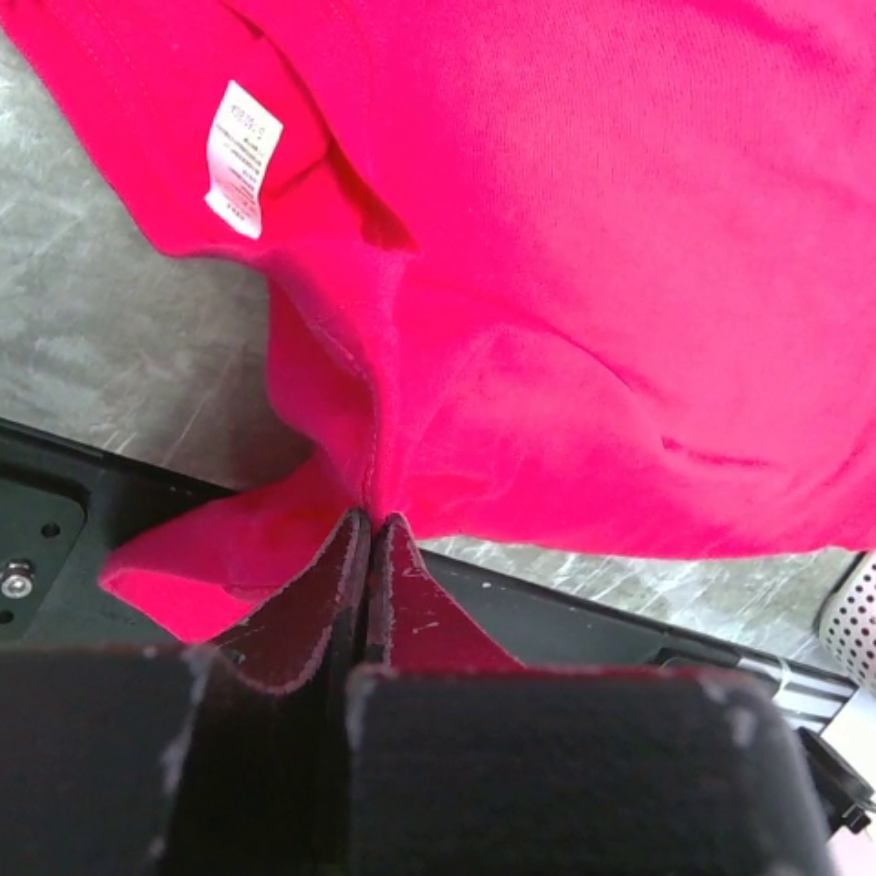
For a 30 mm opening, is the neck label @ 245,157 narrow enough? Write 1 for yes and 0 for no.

1

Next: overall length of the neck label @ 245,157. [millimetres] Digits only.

38

